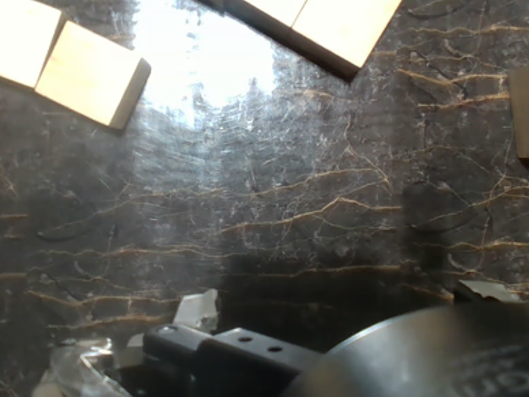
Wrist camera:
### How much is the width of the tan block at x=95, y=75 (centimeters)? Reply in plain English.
From the image, the width of the tan block at x=95, y=75 is estimated at 6.3 cm.

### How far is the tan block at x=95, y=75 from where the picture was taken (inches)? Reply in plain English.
The distance from the camera to the tan block at x=95, y=75 is 14.8 in.

